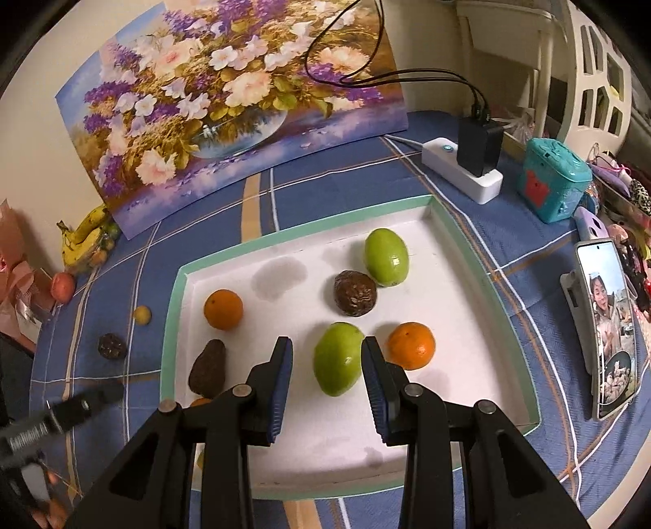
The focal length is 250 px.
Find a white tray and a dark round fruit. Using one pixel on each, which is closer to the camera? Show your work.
White tray: at (328, 451), depth ≈ 15.1 cm
Dark round fruit: at (356, 291), depth ≈ 18.7 cm
Comparison: 15.1 < 18.7
Closer to the camera: white tray
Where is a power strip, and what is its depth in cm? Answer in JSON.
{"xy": [439, 153], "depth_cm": 26.8}
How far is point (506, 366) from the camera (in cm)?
14.5
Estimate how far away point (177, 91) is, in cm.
25.1
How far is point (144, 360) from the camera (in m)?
0.23
